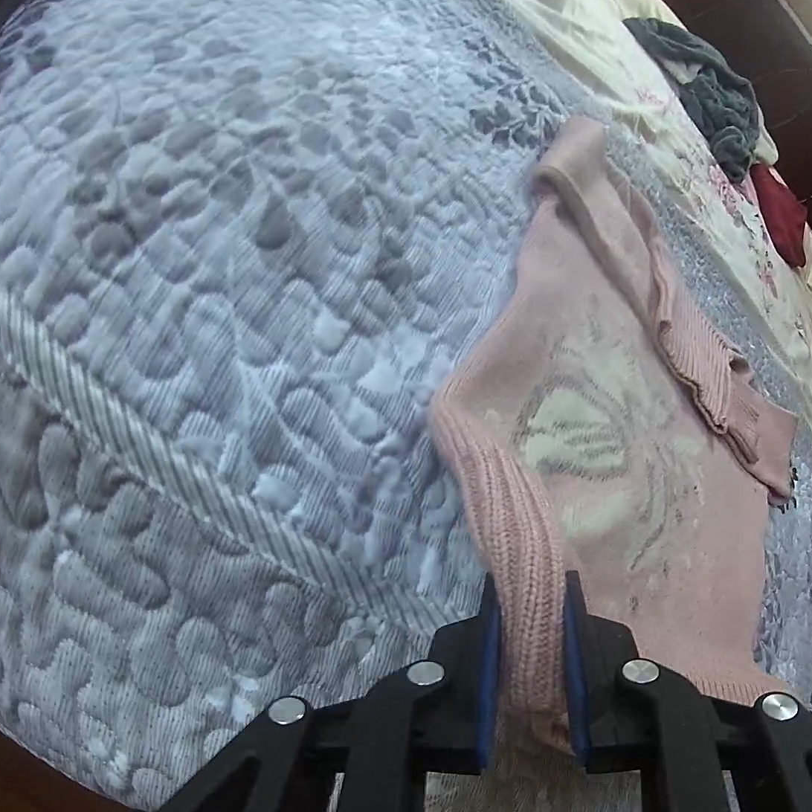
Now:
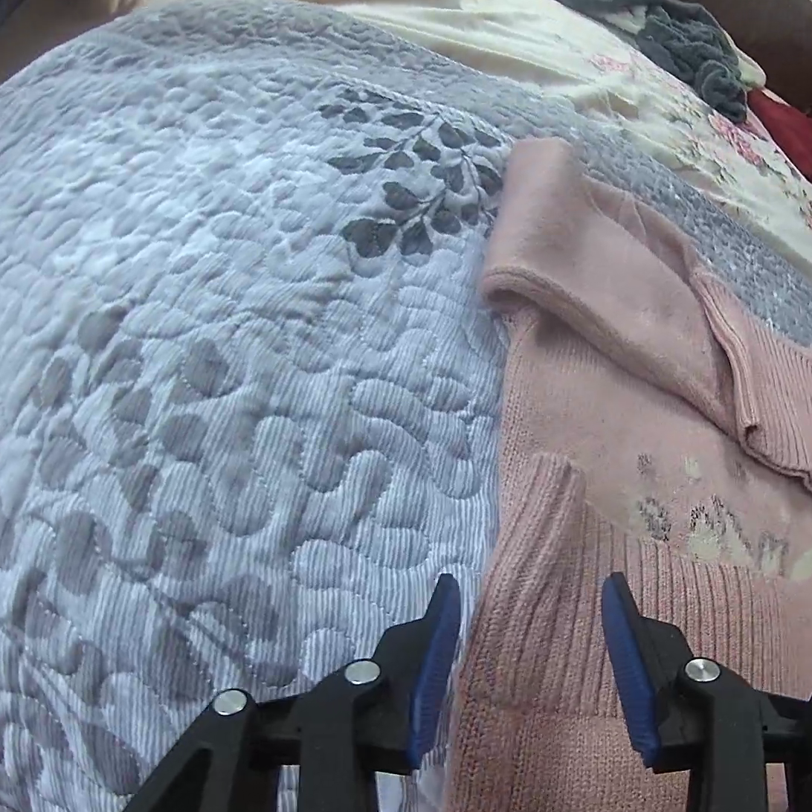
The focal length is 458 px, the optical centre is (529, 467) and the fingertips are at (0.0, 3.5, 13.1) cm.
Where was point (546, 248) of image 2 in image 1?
[573, 173]
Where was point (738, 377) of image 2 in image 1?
[662, 301]
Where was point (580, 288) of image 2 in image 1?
[584, 202]
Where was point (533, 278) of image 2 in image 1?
[565, 177]
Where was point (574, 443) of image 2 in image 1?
[556, 269]
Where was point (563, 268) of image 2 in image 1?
[578, 187]
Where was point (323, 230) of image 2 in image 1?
[460, 105]
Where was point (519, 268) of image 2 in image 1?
[559, 169]
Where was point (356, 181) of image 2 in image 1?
[481, 91]
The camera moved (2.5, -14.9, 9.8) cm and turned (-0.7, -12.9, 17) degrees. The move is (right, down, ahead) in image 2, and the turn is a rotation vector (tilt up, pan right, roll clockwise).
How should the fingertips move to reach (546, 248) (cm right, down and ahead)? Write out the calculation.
In image 1: (573, 173)
Lens distortion: too large to triangulate
Depth ~ 21.9 cm
Right of the camera ~ 0.9 cm
Down from the camera ~ -11.4 cm
Offset = (right, down, depth) - fingertips = (0.9, -11.4, 21.9) - (0.0, 3.5, 13.1) = (0.9, -14.9, 8.8) cm
Between the fingers? no
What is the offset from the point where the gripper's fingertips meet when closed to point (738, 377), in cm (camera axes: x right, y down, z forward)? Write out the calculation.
In image 1: (662, 301)
Lens distortion: too large to triangulate
Depth ~ 26.9 cm
Right of the camera ~ 13.4 cm
Down from the camera ~ -5.8 cm
Offset = (right, down, depth) - fingertips = (13.4, -5.8, 26.9) - (0.0, 3.5, 13.1) = (13.4, -9.3, 13.8) cm
Between the fingers? no
